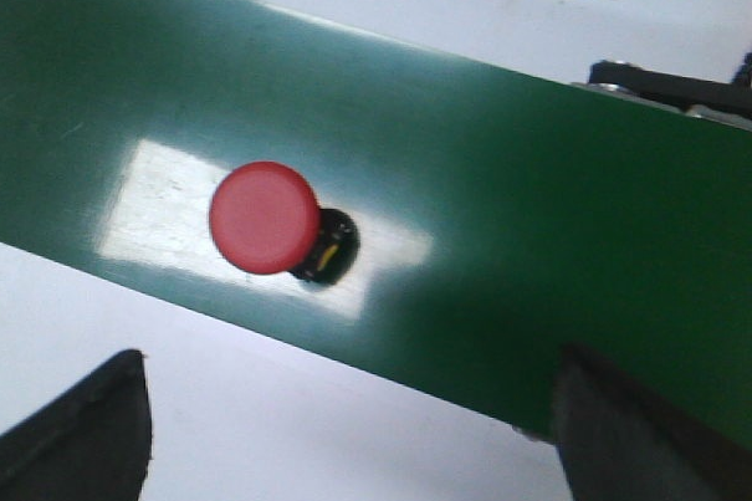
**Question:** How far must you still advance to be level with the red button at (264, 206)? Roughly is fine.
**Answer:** about 4 cm

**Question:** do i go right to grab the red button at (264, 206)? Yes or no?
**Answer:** no

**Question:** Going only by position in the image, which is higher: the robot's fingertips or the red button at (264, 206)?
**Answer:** the red button at (264, 206)

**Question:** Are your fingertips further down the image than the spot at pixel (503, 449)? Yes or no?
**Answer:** no

